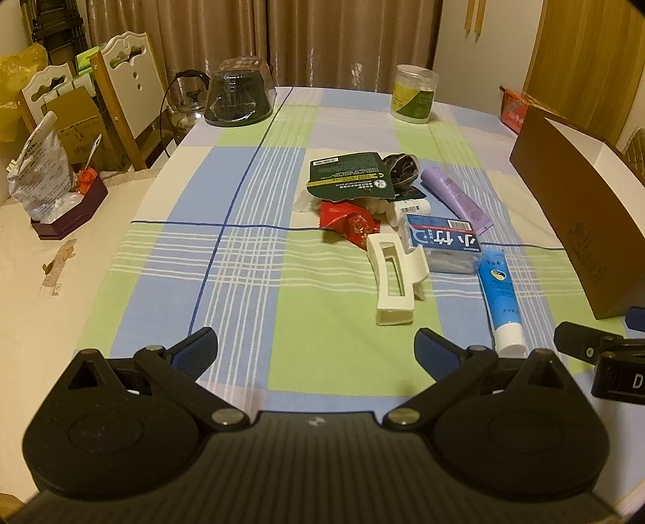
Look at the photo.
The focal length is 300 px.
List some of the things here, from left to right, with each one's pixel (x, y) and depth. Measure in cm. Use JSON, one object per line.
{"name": "brown cardboard box", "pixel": [79, 121], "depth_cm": 71.5}
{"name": "white chair", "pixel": [129, 82], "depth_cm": 77.8}
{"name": "glass kettle", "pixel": [183, 118], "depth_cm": 88.2}
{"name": "brown cardboard box", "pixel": [253, 63], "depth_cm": 46.8}
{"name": "dark green packet", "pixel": [342, 177], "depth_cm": 32.7}
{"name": "red candy wrapper", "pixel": [353, 222], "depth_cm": 29.5}
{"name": "white plastic clip", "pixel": [412, 268], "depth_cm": 25.0}
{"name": "clear plastic jar", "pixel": [415, 87], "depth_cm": 45.7}
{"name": "purple tube", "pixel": [433, 177], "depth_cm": 35.6}
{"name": "blue tube", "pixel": [503, 308], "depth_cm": 23.2}

